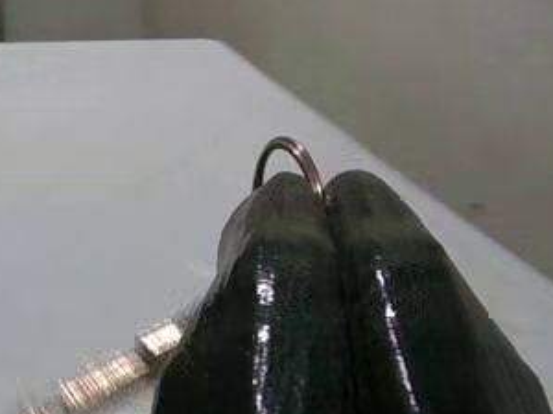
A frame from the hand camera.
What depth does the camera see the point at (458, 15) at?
About 0.762 m.
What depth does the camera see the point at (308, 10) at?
About 0.953 m.
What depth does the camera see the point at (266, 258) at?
About 0.070 m.
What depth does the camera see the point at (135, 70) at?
About 0.800 m.
